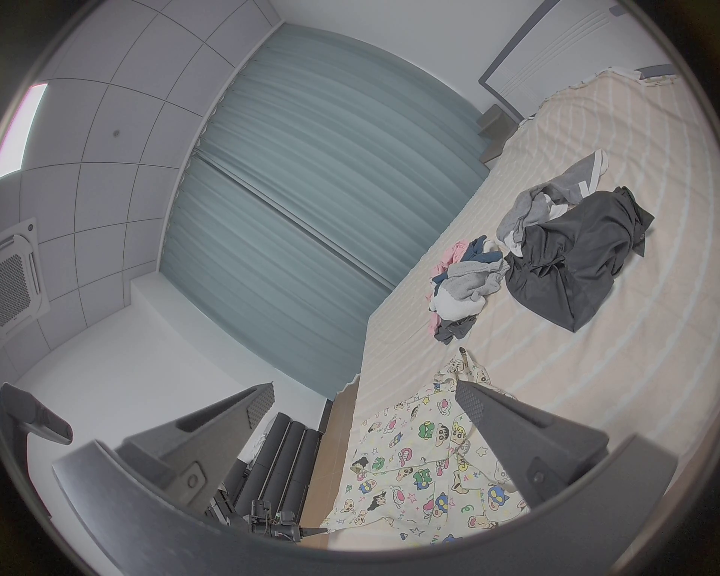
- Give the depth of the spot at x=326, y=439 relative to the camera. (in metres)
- 1.719 metres
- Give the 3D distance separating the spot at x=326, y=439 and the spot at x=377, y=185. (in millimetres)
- 2478 millimetres
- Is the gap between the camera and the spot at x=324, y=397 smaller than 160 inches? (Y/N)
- Y
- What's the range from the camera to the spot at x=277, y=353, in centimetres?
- 206.8 centimetres
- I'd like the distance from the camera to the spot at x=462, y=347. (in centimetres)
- 46.3 centimetres
